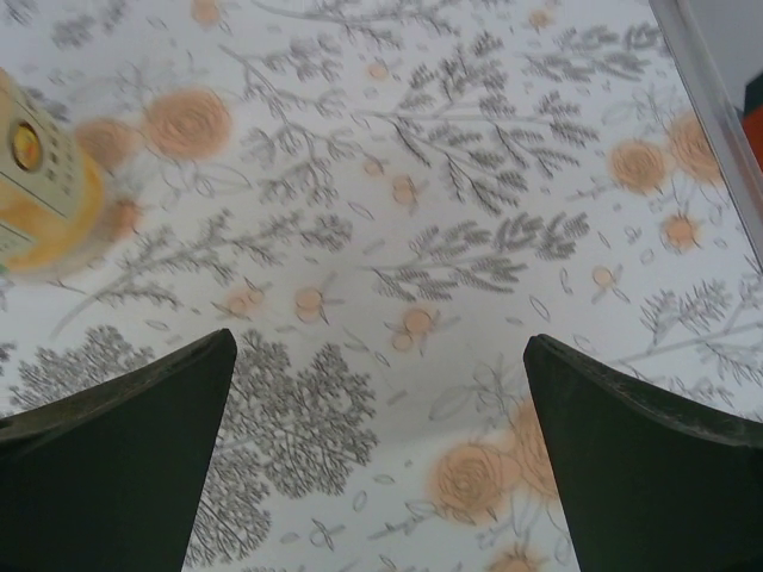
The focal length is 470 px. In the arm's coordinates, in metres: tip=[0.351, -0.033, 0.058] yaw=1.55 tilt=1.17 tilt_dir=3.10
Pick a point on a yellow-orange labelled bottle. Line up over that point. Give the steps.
Yellow-orange labelled bottle: pixel (36, 191)
Spot straight below the gripper: (372, 365)
Gap right in the image ≈ -0.114 m
Gap up in the image ≈ 0.048 m
Image right, in the arm's axes = (cos(yaw), sin(yaw)) = (cos(1.55), sin(1.55)) = (0.021, 1.000)
Image up, in the arm's axes = (-sin(yaw), cos(yaw)) = (-1.000, 0.021)
Move = gap right × image right + gap up × image up = -0.114 × (0.021, 1.000) + 0.048 × (-1.000, 0.021) = (-0.050, -0.113) m
New position = tip + move = (0.351, -0.033) + (-0.050, -0.113) = (0.301, -0.146) m
Distance to move = √((-0.050)² + (-0.113)²) = 0.124 m
Lined up before the move (within 0.02 m)? 0.124 ≥ 0.02, so no
